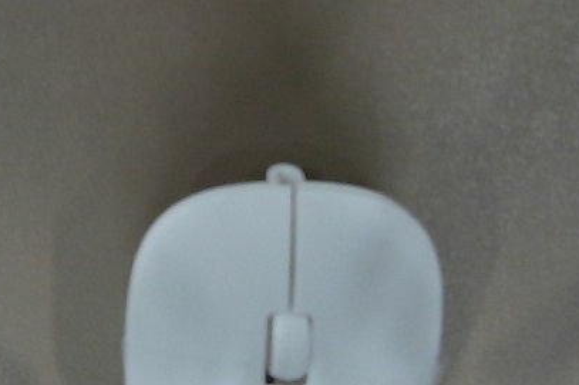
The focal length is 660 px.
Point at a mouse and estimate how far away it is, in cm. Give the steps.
Location: (283, 328)
Opposite edges: (125, 320), (441, 320)
Apparent size = 441 - 125 = 316 px
Physical size ≈ 5.8 cm
Depth = focal length · physical size / apparent size = 660 · 5.8 / 316 = 12.1 cm
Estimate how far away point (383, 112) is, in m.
0.116
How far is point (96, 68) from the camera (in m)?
0.108
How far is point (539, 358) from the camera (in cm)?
15.6
